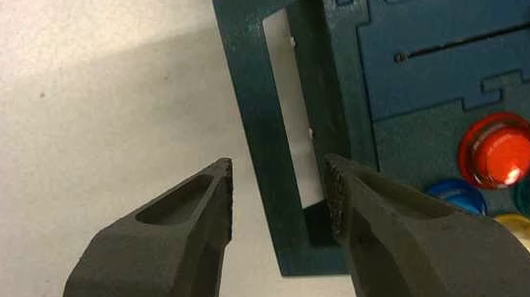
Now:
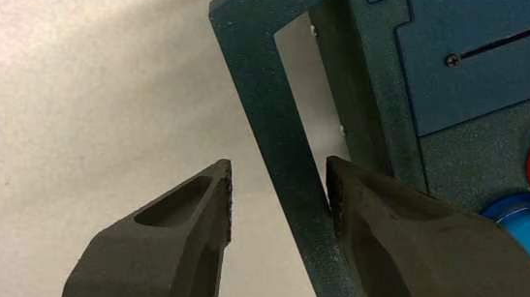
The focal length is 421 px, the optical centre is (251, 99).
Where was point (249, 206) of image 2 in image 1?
hidden
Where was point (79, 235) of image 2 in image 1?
[215, 143]
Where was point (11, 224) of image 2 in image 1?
[156, 122]
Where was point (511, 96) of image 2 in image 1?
moved
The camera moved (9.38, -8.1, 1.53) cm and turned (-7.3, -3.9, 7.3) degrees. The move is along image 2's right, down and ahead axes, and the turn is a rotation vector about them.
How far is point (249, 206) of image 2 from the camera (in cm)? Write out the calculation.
Match in image 1: hidden, so can't triangulate
Depth: about 23.7 cm
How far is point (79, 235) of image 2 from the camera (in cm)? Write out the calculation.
Match in image 1: (215, 143)
Lens distortion: small
Corrected for the turn = (215, 143) rotated by (7.3, 3.9, -7.3) degrees = (246, 92)
Parallax in x = 246 - 79 = 167 px
Pixels from centre = 246 - 251 = -5 px
Depth = (focal length * move right - pixels from centre * move ahead) / parallax = (421 * 9.38 - (-5) * 1.53) / 167 = (3948.98 - (-7.65)) / 167 = 3956.63 / 167 = 23.7 cm
